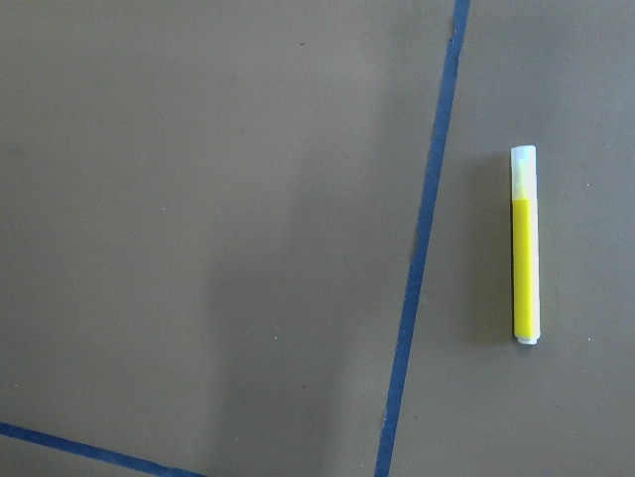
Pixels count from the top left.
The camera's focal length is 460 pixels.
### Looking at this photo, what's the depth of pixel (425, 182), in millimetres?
approx. 326 mm

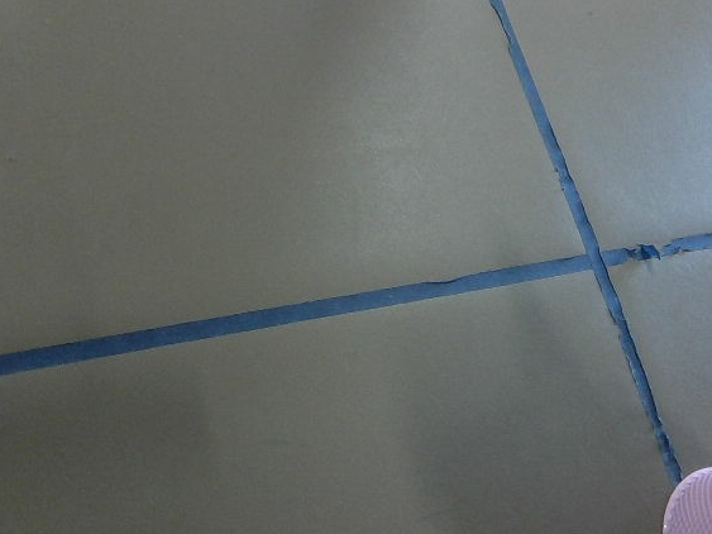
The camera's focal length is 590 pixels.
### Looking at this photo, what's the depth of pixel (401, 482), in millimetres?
approx. 300 mm

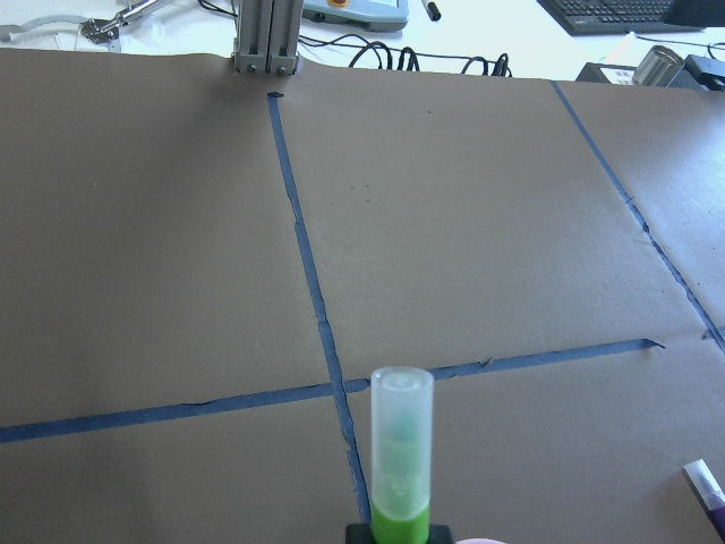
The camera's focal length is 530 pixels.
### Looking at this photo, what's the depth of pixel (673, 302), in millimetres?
approx. 540 mm

